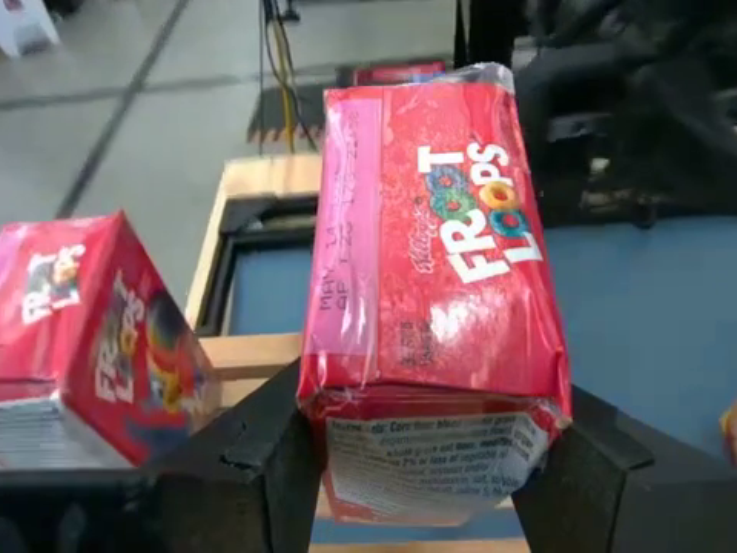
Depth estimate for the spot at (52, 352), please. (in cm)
12.9 centimeters or so.
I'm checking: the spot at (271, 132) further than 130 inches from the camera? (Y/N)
N
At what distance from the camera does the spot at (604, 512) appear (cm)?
The spot at (604, 512) sits about 6.1 centimeters away.
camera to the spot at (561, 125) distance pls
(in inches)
8.5 inches or so.
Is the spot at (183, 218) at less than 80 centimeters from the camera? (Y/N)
N
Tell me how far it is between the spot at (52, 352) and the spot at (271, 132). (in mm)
I'd say 2173 millimeters.
